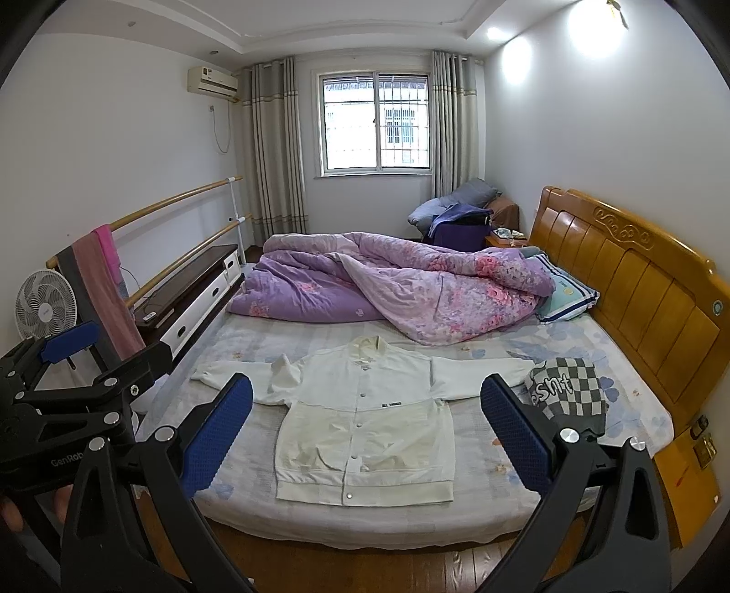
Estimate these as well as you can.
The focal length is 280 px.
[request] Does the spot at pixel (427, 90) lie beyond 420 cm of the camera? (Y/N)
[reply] N
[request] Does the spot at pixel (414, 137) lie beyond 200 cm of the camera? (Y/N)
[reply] Y
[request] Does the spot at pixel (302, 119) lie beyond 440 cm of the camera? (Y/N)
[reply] N
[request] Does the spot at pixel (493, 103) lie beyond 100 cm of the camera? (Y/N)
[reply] Y
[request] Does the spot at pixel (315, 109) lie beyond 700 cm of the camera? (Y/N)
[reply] N
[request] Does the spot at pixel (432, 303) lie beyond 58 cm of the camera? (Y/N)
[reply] Y
